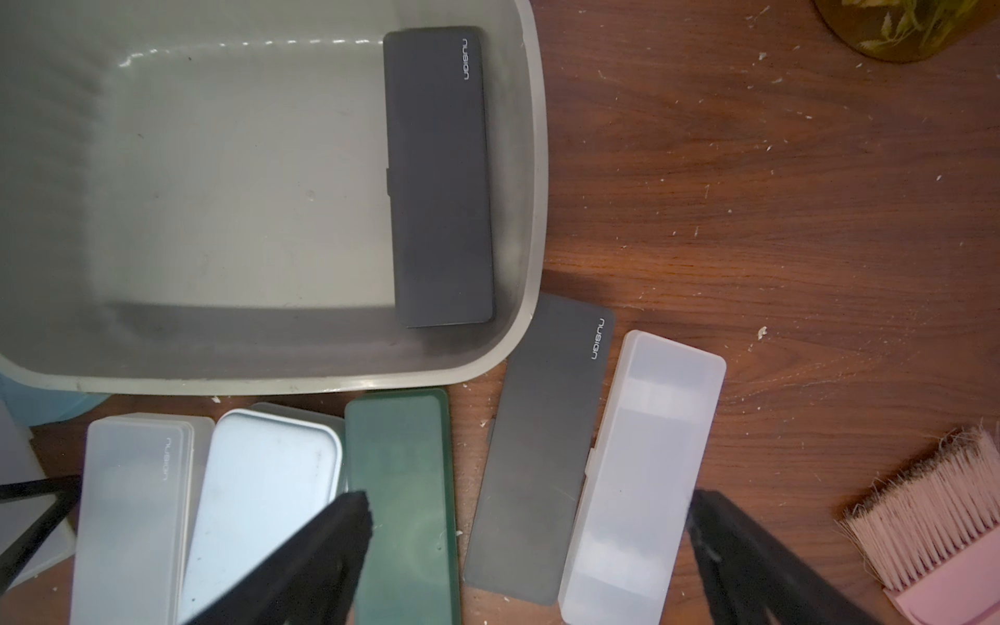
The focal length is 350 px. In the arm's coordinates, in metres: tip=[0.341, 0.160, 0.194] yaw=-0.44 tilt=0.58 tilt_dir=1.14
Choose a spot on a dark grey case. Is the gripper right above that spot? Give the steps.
Dark grey case: pixel (553, 383)
Going straight down, the gripper lands at: (515, 417)
Gap right in the picture ≈ 0.028 m
Gap up in the picture ≈ 0.023 m
Picture right, in the arm's axes = (cos(yaw), sin(yaw)) = (cos(-0.44), sin(-0.44)) = (0.905, -0.426)
Picture up, in the arm's axes = (-sin(yaw), cos(yaw)) = (0.426, 0.905)
Move = gap right · picture right + gap up · picture up = 0.028 · (0.905, -0.426) + 0.023 · (0.426, 0.905) = (0.035, 0.009) m
Goal = tip + move = (0.341, 0.160) + (0.035, 0.009) = (0.376, 0.169) m
Length of the move = √(0.035² + 0.009²) = 0.036 m
Lined up (within 0.02 m)? 0.036 ≥ 0.02, so no
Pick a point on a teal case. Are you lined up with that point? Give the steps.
Teal case: pixel (397, 437)
Going straight down, the gripper lands at: (515, 417)
Gap right in the picture ≈ -0.081 m
Gap up in the picture ≈ -0.013 m
Picture right, in the arm's axes = (cos(yaw), sin(yaw)) = (cos(-0.44), sin(-0.44)) = (0.905, -0.426)
Picture up, in the arm's axes = (-sin(yaw), cos(yaw)) = (0.426, 0.905)
Move = gap right · picture right + gap up · picture up = -0.081 · (0.905, -0.426) + (-0.013) · (0.426, 0.905) = (-0.079, 0.023) m
Goal = tip + move = (0.341, 0.160) + (-0.079, 0.023) = (0.262, 0.183) m
Length of the move = √((-0.079)² + 0.023²) = 0.082 m
Lined up (within 0.02 m)? 0.082 ≥ 0.02, so no
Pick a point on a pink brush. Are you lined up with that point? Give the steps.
Pink brush: pixel (922, 528)
Going straight down, the gripper lands at: (515, 417)
Gap right in the picture ≈ 0.302 m
Gap up in the picture ≈ -0.076 m
Picture right, in the arm's axes = (cos(yaw), sin(yaw)) = (cos(-0.44), sin(-0.44)) = (0.905, -0.426)
Picture up, in the arm's axes = (-sin(yaw), cos(yaw)) = (0.426, 0.905)
Move = gap right · picture right + gap up · picture up = 0.302 · (0.905, -0.426) + (-0.076) · (0.426, 0.905) = (0.241, -0.197) m
Goal = tip + move = (0.341, 0.160) + (0.241, -0.197) = (0.582, -0.037) m
Length of the move = √(0.241² + (-0.197)²) = 0.311 m
Lined up (within 0.02 m)? 0.311 ≥ 0.02, so no
